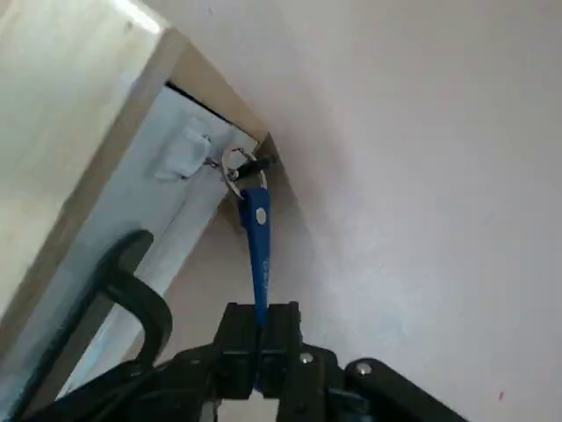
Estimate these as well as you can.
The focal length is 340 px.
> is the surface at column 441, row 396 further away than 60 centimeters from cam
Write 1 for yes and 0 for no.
0
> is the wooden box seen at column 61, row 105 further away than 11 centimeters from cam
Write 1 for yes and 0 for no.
0
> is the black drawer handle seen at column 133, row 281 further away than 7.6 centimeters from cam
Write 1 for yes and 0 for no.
1
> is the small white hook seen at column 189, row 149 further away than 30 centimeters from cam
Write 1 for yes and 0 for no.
0
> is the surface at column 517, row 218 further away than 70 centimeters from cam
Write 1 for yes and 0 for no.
0
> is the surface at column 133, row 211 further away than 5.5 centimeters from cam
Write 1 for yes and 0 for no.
1
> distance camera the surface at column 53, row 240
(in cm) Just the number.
8.4
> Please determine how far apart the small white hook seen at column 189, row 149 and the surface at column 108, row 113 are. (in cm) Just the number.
4.5
